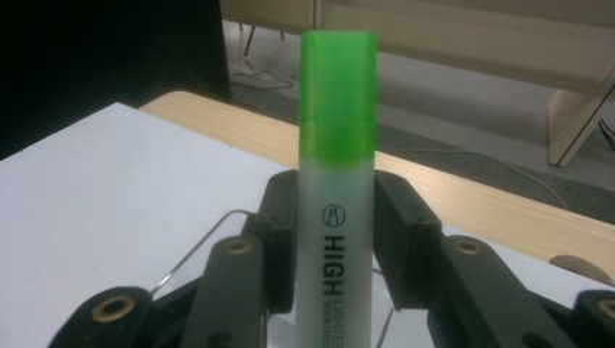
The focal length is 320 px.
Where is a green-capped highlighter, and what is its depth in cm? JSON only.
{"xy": [338, 52], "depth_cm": 7.8}
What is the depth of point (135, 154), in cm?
34.4
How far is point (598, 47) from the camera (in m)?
1.10
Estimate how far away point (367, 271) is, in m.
0.08
